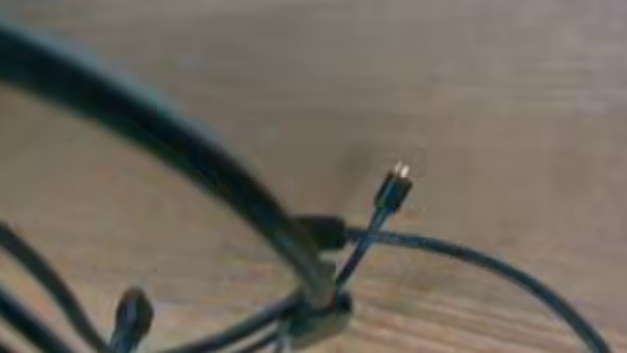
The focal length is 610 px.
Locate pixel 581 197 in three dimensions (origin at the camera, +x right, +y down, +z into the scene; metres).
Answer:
(0.155, 0.013, 0.387)

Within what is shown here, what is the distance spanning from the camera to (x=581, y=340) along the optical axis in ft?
1.153

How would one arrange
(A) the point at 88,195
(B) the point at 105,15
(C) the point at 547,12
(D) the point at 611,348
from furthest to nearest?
(B) the point at 105,15 → (A) the point at 88,195 → (C) the point at 547,12 → (D) the point at 611,348

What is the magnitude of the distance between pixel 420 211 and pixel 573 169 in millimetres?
92

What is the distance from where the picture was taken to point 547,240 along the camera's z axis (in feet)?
1.253

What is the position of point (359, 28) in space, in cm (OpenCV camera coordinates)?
(3.4, -11.7, 50.6)

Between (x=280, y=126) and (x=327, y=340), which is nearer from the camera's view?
(x=327, y=340)

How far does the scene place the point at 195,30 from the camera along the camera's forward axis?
1.905ft

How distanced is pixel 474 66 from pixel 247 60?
0.628ft

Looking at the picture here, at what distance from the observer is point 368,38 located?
49.8cm

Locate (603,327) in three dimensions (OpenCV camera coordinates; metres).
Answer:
(0.154, 0.082, 0.351)

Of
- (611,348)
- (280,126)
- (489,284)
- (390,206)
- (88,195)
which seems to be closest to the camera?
(611,348)

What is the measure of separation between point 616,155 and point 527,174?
48 mm

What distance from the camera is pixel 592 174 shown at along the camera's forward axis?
391mm

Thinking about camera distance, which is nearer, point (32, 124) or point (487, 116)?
point (487, 116)

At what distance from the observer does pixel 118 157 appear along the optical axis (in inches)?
21.48

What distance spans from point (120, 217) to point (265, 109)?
0.518ft

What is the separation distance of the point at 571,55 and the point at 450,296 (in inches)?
6.99

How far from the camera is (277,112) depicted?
0.499m

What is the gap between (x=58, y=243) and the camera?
0.528 metres

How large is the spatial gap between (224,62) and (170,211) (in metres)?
0.146

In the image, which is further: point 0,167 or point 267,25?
point 0,167

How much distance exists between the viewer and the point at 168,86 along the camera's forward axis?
0.561m
